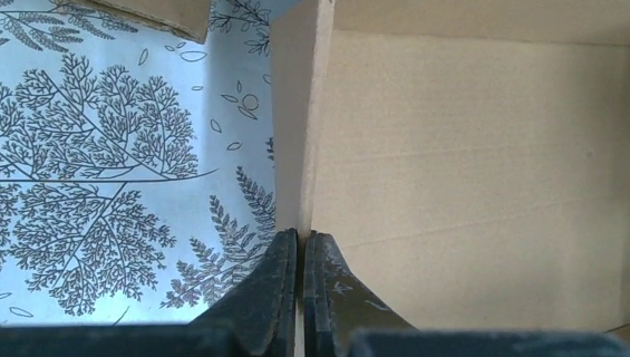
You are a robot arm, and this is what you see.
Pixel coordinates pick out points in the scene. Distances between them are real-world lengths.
Question: Work out how far the point at (488, 63) is from the point at (296, 218).
Answer: 140 mm

Question: Compute the depth of the point at (488, 63) in camera coordinates.
Answer: 228 mm

Question: How do the point at (587, 209) and the point at (293, 123) compare, which is closer to the camera?
Answer: The point at (293, 123)

Question: In this image, is the point at (180, 252) over 140 mm away from the camera? (Y/N)
Answer: Y

Question: which one closer to camera, the point at (492, 275) or the point at (360, 293)?
Answer: The point at (360, 293)

Question: Is the point at (296, 218) less than 220 mm out from the lens? (Y/N)
Answer: Y

